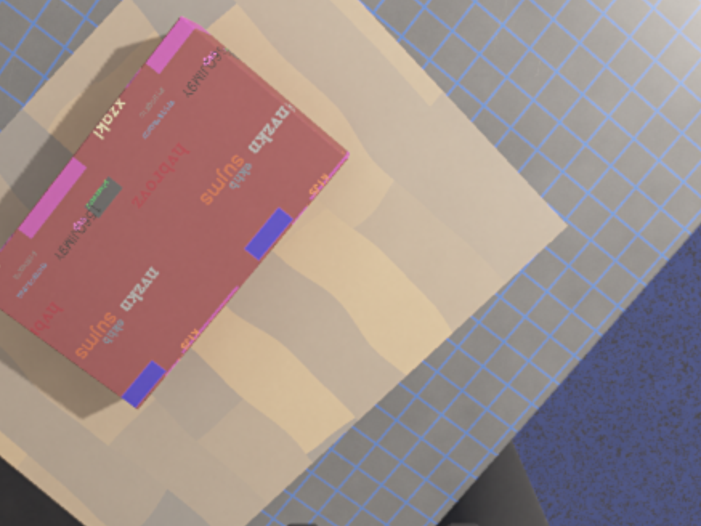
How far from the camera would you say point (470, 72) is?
40.7 centimetres

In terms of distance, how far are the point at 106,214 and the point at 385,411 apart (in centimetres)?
19.5

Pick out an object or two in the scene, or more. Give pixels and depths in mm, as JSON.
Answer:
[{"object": "box", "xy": [161, 214], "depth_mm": 384}]

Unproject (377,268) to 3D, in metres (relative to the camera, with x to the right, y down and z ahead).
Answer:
(0.016, 0.003, 0.431)

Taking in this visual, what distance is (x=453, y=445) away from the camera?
1.487ft

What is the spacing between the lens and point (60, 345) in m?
0.400

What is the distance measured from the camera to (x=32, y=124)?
41.8cm

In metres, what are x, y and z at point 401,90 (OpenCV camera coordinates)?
(0.029, -0.095, 0.410)

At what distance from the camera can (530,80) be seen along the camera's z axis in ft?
1.336

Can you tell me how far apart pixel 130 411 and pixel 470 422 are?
0.670 feet

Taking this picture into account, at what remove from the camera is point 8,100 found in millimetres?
416

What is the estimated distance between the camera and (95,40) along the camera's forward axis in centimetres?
40.8

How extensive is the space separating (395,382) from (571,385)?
0.897 m

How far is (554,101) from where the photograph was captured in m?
0.409
